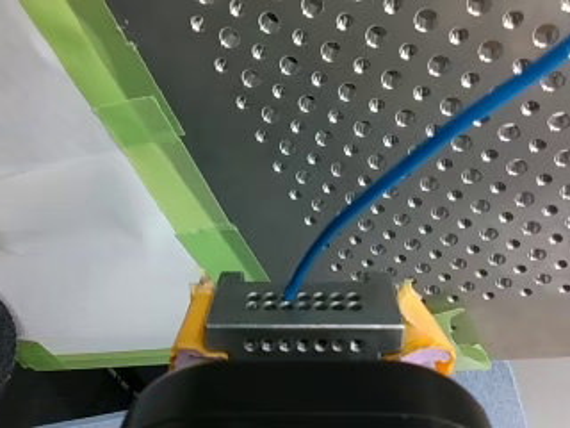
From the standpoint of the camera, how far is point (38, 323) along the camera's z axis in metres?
0.487

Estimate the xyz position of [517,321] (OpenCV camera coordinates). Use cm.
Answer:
(14.1, 6.5, 32.2)

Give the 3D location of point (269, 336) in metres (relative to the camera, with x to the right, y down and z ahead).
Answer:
(-0.003, 0.022, 0.096)

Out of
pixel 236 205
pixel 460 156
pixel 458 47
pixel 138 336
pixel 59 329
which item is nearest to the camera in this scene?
pixel 458 47

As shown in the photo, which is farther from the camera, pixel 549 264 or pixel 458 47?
pixel 549 264

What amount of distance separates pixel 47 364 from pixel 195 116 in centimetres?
38.7

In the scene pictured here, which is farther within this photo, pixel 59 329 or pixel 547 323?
pixel 59 329

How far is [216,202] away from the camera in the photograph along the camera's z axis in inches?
12.22

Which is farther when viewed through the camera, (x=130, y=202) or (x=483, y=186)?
(x=130, y=202)

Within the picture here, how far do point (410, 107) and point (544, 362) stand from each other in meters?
0.217

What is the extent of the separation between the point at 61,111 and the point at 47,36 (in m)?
0.045

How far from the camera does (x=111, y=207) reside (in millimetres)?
340

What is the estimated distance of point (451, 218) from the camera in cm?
27.7

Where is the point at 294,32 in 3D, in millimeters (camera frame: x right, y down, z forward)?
(4, -76, 227)

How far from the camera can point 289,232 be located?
1.028ft

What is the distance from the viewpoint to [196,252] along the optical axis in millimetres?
347

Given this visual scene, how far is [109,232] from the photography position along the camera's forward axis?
1.177 feet

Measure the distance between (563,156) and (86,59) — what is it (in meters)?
0.226

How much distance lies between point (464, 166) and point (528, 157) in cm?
2.8

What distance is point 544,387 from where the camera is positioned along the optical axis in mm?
373

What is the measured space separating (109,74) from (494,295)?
241 millimetres

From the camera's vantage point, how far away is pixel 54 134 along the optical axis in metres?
0.307

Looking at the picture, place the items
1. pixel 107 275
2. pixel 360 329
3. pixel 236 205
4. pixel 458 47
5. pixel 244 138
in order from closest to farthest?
1. pixel 360 329
2. pixel 458 47
3. pixel 244 138
4. pixel 236 205
5. pixel 107 275
